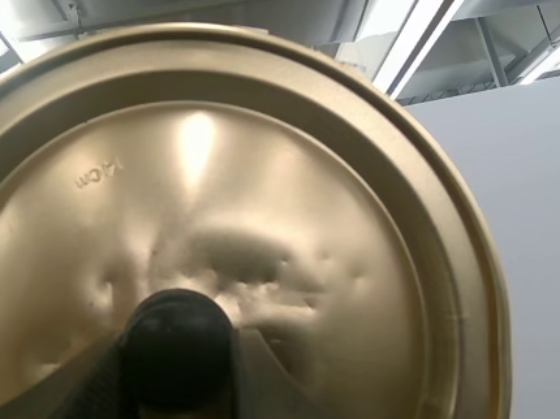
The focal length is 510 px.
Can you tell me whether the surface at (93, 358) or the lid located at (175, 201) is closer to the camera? The surface at (93, 358)
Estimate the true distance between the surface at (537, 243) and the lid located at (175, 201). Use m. 0.340 m
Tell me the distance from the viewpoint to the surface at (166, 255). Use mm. 144 mm
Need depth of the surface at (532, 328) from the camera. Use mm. 380 mm
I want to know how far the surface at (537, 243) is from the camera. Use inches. 15.8 in
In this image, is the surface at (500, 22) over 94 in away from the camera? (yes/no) Yes
